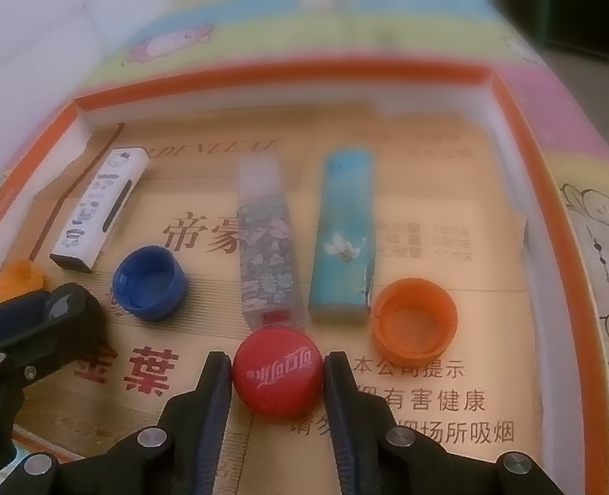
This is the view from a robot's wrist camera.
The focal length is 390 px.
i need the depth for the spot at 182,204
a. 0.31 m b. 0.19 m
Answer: b
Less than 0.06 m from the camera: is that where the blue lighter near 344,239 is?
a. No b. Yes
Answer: a
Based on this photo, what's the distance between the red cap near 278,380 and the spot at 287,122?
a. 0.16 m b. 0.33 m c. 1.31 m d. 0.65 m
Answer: a
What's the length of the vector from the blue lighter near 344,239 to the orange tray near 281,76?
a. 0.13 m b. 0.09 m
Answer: a
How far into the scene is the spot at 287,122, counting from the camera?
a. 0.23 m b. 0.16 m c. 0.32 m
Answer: a
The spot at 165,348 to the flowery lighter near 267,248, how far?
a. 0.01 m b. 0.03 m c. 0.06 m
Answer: c
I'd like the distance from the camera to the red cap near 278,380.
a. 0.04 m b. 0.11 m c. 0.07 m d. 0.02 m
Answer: b
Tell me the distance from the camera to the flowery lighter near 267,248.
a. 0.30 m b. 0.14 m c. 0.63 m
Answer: b
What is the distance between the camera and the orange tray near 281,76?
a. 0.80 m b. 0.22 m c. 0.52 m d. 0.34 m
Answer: b
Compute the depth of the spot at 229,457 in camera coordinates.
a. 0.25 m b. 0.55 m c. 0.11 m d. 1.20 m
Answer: c
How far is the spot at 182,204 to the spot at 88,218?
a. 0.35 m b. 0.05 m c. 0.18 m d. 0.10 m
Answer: b
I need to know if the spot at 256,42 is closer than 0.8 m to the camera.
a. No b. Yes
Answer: b
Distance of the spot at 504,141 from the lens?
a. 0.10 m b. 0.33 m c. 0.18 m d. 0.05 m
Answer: c
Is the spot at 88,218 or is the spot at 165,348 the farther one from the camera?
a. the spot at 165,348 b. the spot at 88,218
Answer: b
